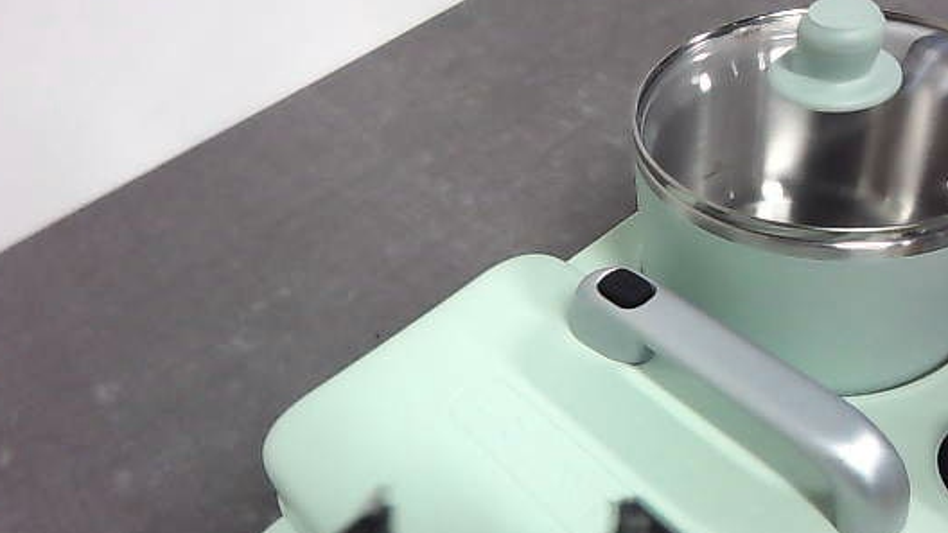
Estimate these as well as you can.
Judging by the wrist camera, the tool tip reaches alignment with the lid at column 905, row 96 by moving up.
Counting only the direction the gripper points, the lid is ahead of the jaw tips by 25 centimetres.
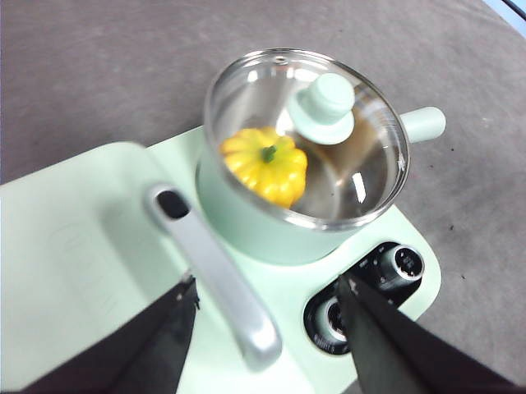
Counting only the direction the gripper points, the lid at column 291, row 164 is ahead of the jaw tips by 19 centimetres.
